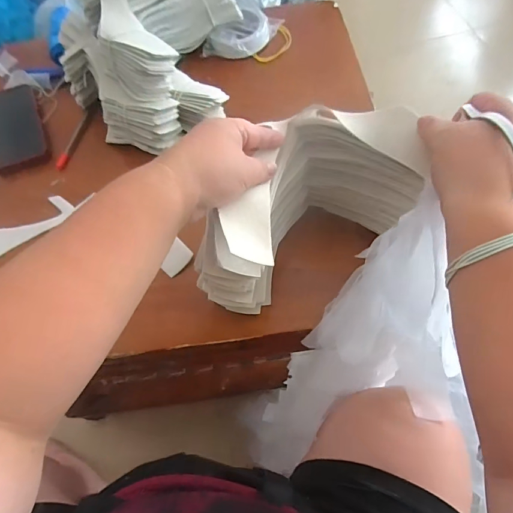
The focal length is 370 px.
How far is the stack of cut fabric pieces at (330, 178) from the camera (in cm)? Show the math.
Edge pixels: (194, 265), (416, 120)
True size: about 29.1 cm
Apparent size = sqrt((416 - 194)^2 + (265 - 120)^2) = 265 px
Distance from the camera = focal length * true size / apparent size = 370 * 29.1 / 265 = 40.6 cm
